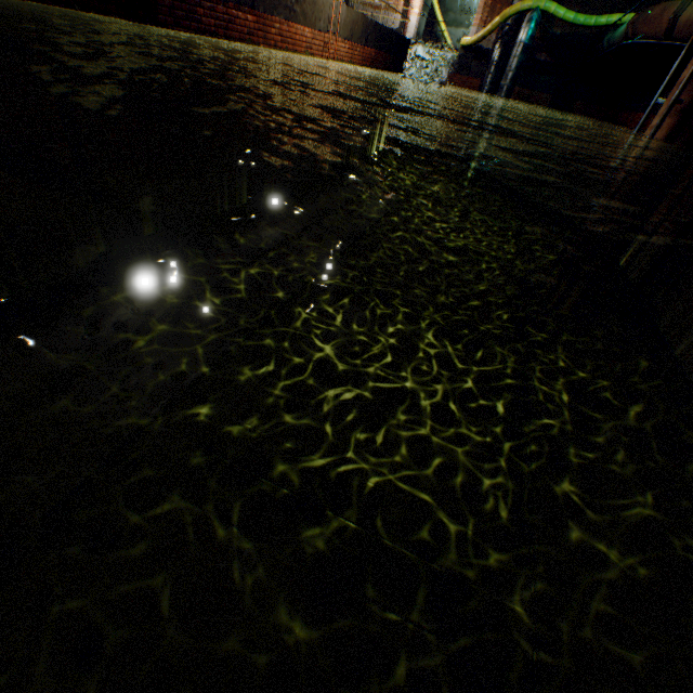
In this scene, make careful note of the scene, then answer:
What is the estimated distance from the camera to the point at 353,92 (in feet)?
39.2

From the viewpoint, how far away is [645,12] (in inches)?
429

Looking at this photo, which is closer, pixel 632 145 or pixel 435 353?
pixel 435 353

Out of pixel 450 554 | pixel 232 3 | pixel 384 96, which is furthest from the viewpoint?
pixel 384 96

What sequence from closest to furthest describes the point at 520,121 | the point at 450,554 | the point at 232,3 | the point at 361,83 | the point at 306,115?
the point at 450,554 < the point at 232,3 < the point at 306,115 < the point at 361,83 < the point at 520,121

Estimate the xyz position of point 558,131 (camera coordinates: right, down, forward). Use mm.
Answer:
(11302, -11476, 18500)

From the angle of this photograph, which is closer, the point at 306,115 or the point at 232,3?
the point at 232,3

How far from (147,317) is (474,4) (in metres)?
33.5

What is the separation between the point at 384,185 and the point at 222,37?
9.71 m

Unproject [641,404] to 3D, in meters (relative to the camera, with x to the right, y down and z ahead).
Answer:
(5.11, 1.00, 6.00)

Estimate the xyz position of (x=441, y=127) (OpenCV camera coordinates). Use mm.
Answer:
(5558, -12864, 20328)

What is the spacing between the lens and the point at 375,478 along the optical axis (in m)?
4.70

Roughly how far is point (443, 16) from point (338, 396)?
3438 cm

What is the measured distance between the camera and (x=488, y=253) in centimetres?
1163

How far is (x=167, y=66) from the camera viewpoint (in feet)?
17.9

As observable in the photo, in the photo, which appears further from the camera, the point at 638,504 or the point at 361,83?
the point at 361,83

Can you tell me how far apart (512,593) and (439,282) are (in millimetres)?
7516

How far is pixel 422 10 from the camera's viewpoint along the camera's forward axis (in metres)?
22.3

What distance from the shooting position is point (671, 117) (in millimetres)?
6383

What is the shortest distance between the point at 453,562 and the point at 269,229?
7.96m

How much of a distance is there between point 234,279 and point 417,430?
15.3 ft

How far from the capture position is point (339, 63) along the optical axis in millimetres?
10328

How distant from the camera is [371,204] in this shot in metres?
12.9
